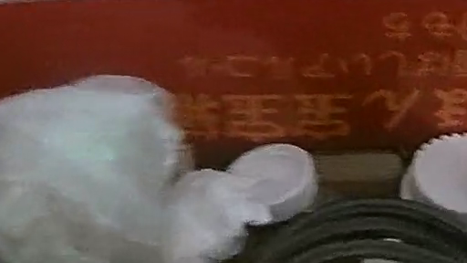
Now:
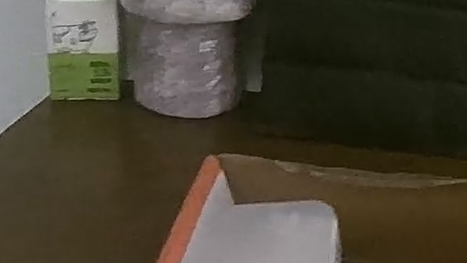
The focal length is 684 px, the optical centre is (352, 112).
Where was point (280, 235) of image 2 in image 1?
out of view
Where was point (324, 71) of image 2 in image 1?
out of view
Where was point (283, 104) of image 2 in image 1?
out of view
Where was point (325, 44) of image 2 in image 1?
out of view
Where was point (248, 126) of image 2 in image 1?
out of view
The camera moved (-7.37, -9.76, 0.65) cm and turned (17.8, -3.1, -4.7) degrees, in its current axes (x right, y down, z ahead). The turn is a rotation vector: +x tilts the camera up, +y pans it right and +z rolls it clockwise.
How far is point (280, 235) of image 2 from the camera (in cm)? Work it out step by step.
In image 1: out of view, so can't triangulate
Depth ≈ 33.2 cm
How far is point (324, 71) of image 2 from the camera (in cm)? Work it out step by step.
In image 1: out of view, so can't triangulate
Depth ≈ 59.9 cm
